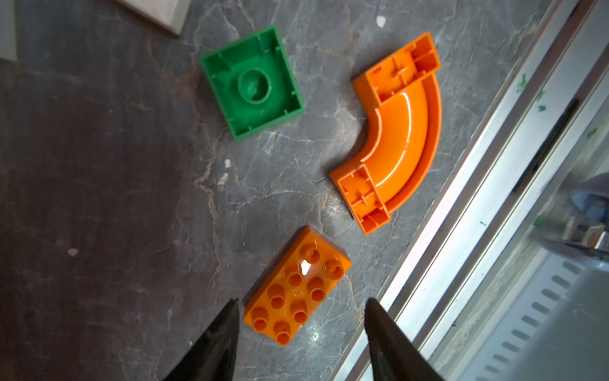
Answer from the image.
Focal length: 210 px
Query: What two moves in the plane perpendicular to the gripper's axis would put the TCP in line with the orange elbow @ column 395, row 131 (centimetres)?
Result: right 4.6, up 6.4
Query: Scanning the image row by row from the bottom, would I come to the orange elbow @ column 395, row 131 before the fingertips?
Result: no
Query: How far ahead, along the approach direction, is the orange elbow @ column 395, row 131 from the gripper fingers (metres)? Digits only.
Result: 0.043
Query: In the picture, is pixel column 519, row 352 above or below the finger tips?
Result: below
